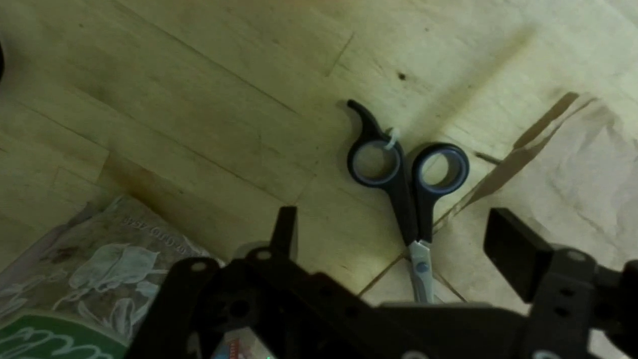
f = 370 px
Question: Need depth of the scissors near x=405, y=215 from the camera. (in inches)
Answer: 7.9 in

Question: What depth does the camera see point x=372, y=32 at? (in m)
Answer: 0.169 m

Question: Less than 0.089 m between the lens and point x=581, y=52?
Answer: no

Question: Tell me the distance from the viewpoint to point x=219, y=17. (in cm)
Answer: 16.9 cm

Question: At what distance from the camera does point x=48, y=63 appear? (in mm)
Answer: 178 mm

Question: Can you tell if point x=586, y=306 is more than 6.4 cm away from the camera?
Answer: yes

